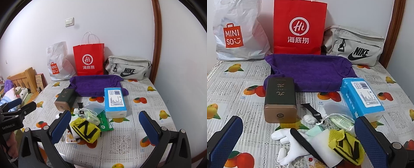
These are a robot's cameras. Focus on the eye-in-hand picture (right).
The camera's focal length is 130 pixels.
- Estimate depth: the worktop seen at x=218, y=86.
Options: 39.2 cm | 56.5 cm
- 39.2 cm
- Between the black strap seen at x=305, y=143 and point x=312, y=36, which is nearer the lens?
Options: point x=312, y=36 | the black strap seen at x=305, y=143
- the black strap seen at x=305, y=143
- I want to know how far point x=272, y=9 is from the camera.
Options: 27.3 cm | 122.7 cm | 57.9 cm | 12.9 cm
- 57.9 cm
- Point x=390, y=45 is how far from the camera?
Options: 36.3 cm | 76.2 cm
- 76.2 cm
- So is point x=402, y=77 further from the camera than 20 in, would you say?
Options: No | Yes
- Yes
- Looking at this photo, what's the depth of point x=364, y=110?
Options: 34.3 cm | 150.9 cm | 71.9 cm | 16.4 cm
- 34.3 cm
